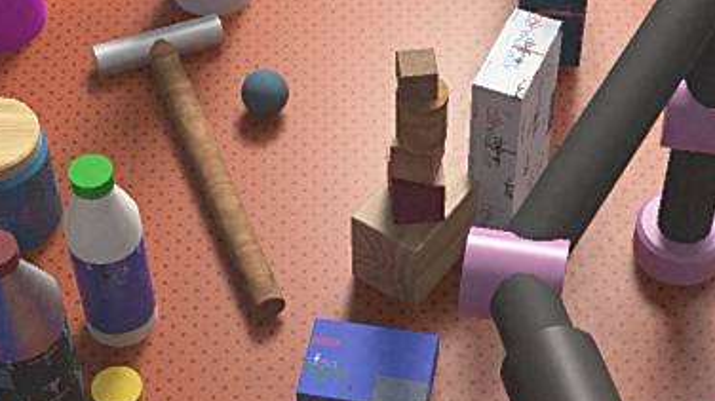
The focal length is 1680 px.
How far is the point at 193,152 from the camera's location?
1.350 meters

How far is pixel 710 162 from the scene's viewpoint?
3.913ft

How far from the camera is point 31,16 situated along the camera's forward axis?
144.9 cm

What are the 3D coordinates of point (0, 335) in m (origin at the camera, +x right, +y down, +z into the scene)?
(-0.232, 0.088, 1.085)

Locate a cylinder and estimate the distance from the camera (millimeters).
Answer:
[423, 122], 1154 millimeters

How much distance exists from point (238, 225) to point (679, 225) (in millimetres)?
335

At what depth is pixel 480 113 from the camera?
1.208m

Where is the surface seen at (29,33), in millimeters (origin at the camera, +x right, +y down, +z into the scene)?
(-283, -144, 1457)

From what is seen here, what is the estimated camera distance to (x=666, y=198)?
124.2 cm

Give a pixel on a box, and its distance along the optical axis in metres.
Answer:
[367,375], 1.198 metres

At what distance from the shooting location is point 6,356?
1.098 m

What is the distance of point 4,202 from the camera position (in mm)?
1258

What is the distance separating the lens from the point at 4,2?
1417 millimetres
